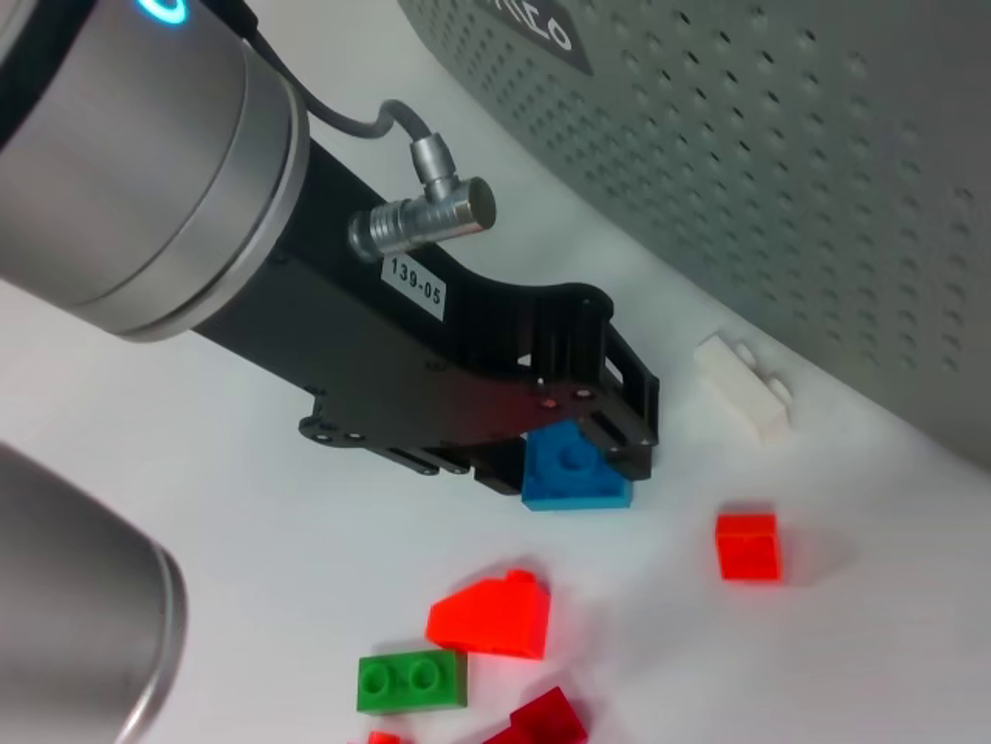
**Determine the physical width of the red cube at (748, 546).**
Roughly 1.6 centimeters.

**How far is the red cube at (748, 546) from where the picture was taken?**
Roughly 25.5 centimeters.

